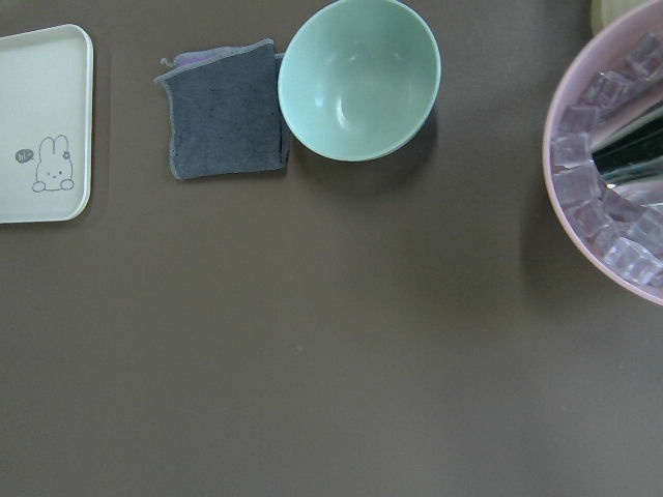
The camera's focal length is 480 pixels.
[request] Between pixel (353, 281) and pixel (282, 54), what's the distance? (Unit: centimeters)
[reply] Straight line: 22.7 cm.
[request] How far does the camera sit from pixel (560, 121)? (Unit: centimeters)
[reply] Around 32.2 cm.
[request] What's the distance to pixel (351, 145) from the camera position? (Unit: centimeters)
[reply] It's about 41.8 cm away.
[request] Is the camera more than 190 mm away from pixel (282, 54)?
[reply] yes
